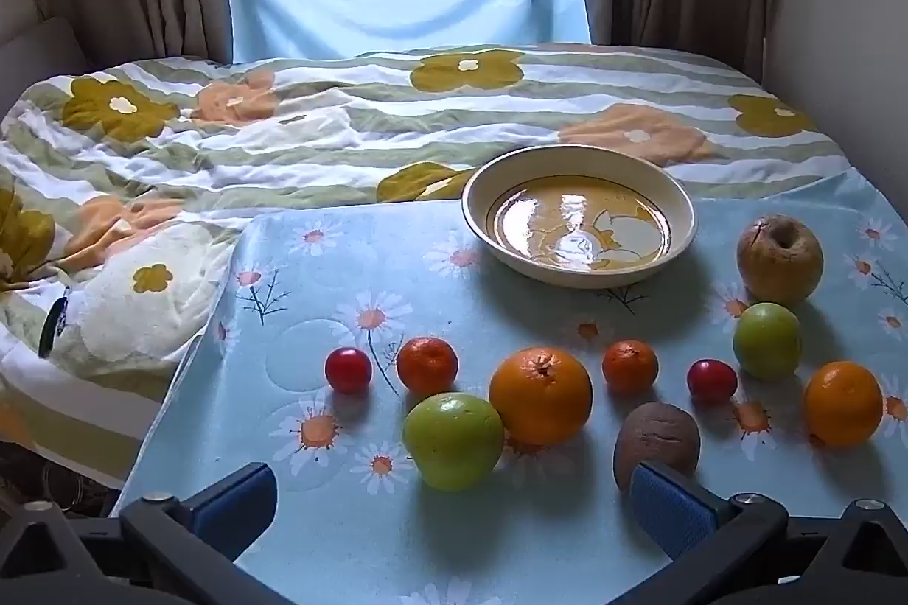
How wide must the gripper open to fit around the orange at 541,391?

I'd say 0.055 meters.

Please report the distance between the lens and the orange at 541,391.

The orange at 541,391 sits about 0.296 meters away.

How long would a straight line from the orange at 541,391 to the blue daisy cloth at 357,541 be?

The distance is about 0.131 meters.

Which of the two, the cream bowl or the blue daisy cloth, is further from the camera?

The cream bowl, by depth.

